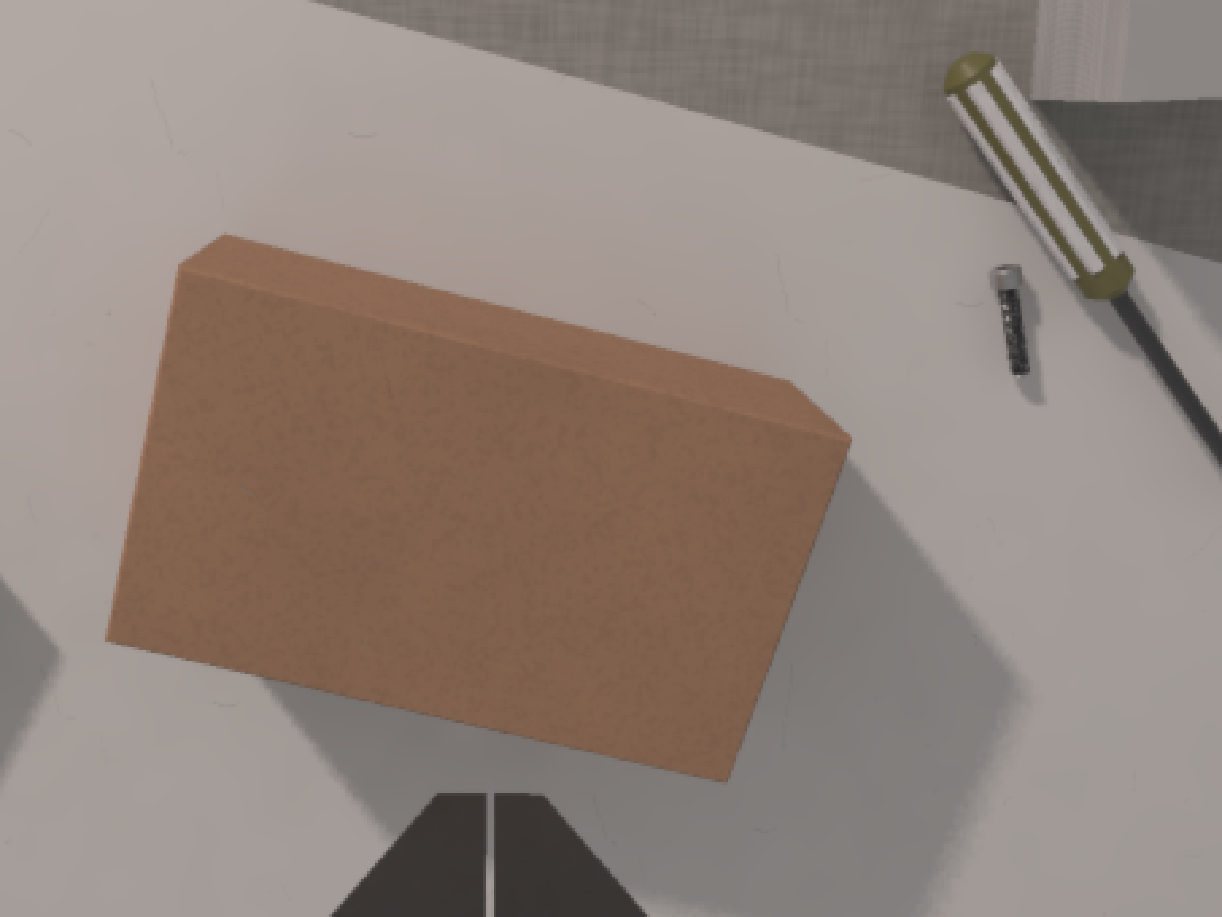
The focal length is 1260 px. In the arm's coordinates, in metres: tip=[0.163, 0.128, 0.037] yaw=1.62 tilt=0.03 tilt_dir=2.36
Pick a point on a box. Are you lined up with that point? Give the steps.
Box: at (468, 511)
Where the gripper would land: (476, 532)
Gap right in the picture ≈ -0.002 m
Gap up in the picture ≈ 0.005 m
Picture right, in the arm's axes = (cos(yaw), sin(yaw)) = (cos(1.62), sin(1.62)) = (-0.049, 0.999)
Picture up, in the arm's axes = (-sin(yaw), cos(yaw)) = (-0.999, -0.049)
Move = gap right × picture right + gap up × picture up = -0.002 × (-0.049, 0.999) + 0.005 × (-0.999, -0.049) = (-0.005, -0.002) m
Goal = tip + move = (0.163, 0.128) + (-0.005, -0.002) = (0.158, 0.126) m
Distance to move = √((-0.005)² + (-0.002)²) = 0.005 m
Lined up (within 0.02 m)? 0.005 < 0.02, so yes
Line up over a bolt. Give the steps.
Bolt: at (1012, 316)
Where the gripper would land: (476, 532)
Gap right in the picture ≈ 0.135 m
Gap up in the picture ≈ 0.038 m
Picture right, in the arm's axes = (cos(yaw), sin(yaw)) = (cos(1.62), sin(1.62)) = (-0.049, 0.999)
Picture up, in the arm's axes = (-sin(yaw), cos(yaw)) = (-0.999, -0.049)
Move = gap right × picture right + gap up × picture up = 0.135 × (-0.049, 0.999) + 0.038 × (-0.999, -0.049) = (-0.045, 0.133) m
Goal = tip + move = (0.163, 0.128) + (-0.045, 0.133) = (0.118, 0.261) m
Distance to move = √((-0.045)² + 0.133²) = 0.140 m
Lined up already (within 0.02 m)? 0.140 ≥ 0.02, so no
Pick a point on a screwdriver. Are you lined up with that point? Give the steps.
Screwdriver: at (1069, 225)
Where the gripper would land: (476, 532)
Gap right in the picture ≈ 0.142 m
Gap up in the picture ≈ 0.062 m
Picture right, in the arm's axes = (cos(yaw), sin(yaw)) = (cos(1.62), sin(1.62)) = (-0.049, 0.999)
Picture up, in the arm's axes = (-sin(yaw), cos(yaw)) = (-0.999, -0.049)
Move = gap right × picture right + gap up × picture up = 0.142 × (-0.049, 0.999) + 0.062 × (-0.999, -0.049) = (-0.069, 0.139) m
Goal = tip + move = (0.163, 0.128) + (-0.069, 0.139) = (0.094, 0.267) m
Distance to move = √((-0.069)² + 0.139²) = 0.155 m
Lined up (within 0.02 m)? 0.155 ≥ 0.02, so no
